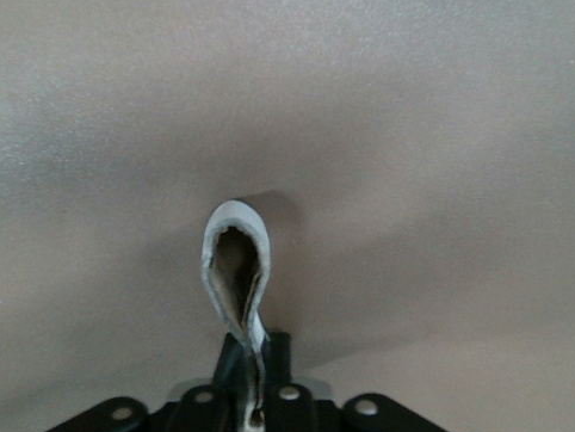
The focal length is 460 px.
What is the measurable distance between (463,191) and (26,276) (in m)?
0.15

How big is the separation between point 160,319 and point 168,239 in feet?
0.10

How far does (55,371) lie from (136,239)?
0.205 ft

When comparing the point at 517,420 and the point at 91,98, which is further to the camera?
the point at 517,420

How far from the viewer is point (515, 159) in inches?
5.50

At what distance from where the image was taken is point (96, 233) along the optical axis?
0.15 m

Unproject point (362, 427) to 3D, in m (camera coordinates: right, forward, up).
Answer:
(0.017, 0.106, -0.047)

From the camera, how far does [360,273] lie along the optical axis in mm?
154

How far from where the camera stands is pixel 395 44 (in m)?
0.13

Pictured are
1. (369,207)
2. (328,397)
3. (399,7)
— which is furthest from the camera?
(328,397)

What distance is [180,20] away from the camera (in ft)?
0.42

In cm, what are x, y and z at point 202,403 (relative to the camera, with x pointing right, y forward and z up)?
(-2.1, 11.7, -4.7)

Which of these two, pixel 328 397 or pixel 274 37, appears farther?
pixel 328 397

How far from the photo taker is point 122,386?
0.560 ft

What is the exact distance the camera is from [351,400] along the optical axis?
0.381 ft

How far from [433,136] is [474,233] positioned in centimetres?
3.5

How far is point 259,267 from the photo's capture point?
14.2cm

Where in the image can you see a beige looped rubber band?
(239, 273)
